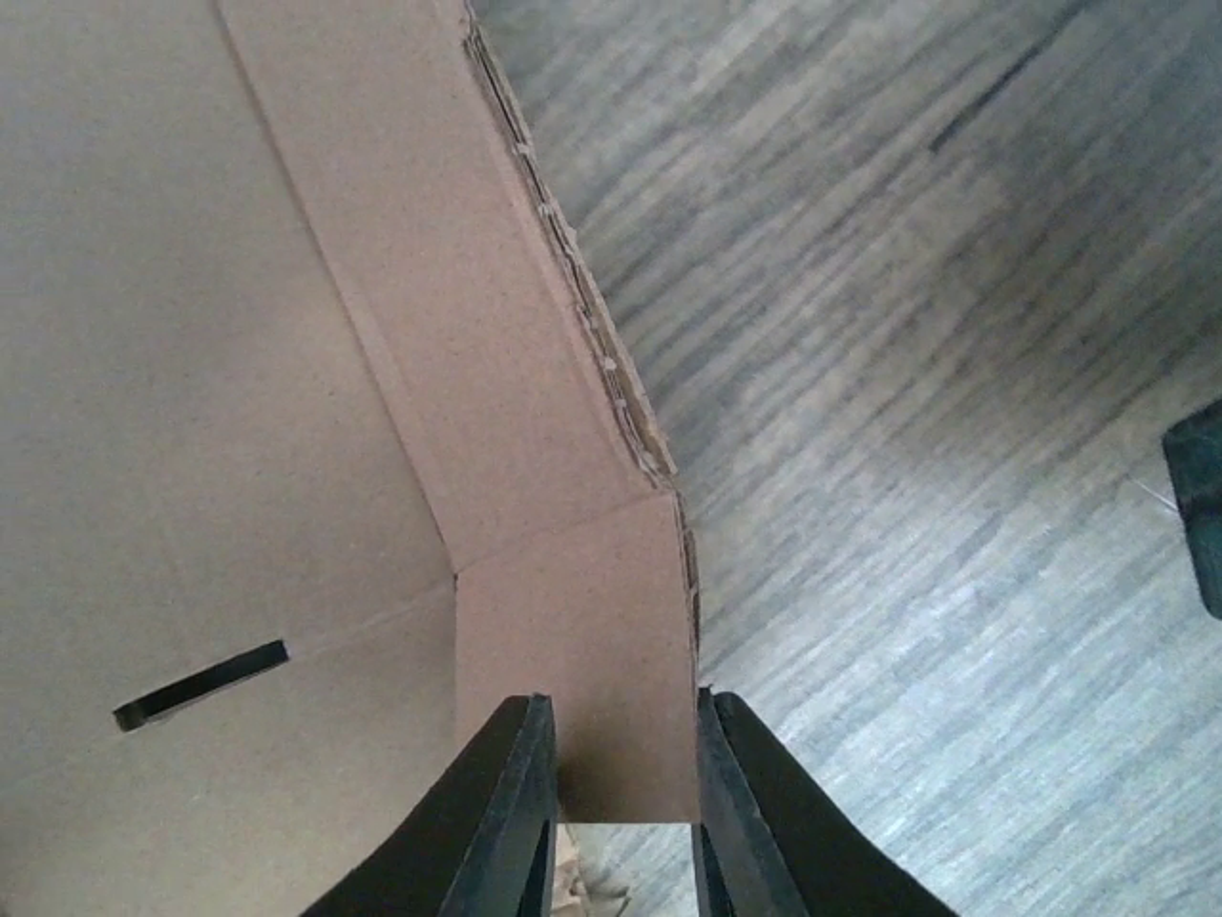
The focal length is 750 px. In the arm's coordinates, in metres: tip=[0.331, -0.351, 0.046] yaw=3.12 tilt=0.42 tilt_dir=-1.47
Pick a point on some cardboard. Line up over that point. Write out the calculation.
Cardboard: at (325, 409)
Going straight down, the gripper lands at: (623, 737)
Gap right in the picture ≈ -0.050 m
Gap up in the picture ≈ 0.044 m
Picture right, in the arm's axes = (cos(yaw), sin(yaw)) = (cos(3.12), sin(3.12)) = (-1.000, 0.022)
Picture up, in the arm's axes = (-sin(yaw), cos(yaw)) = (-0.022, -1.000)
Move = gap right * picture right + gap up * picture up = -0.050 * (-1.000, 0.022) + 0.044 * (-0.022, -1.000) = (0.049, -0.045) m
New position = tip + move = (0.331, -0.351) + (0.049, -0.045) = (0.380, -0.396) m
Distance to move = sqrt(0.049^2 + (-0.045)^2) = 0.067 m
Lined up before moving (within 0.02 m)? 0.067 >= 0.02, so no
